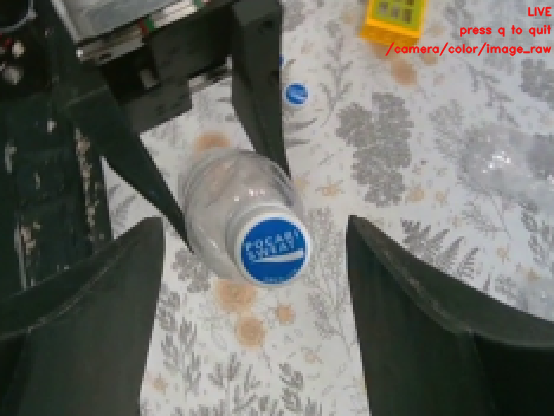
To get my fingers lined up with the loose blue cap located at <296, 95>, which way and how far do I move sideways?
right by 3.9 centimetres
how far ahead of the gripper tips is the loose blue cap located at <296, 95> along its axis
32.3 centimetres
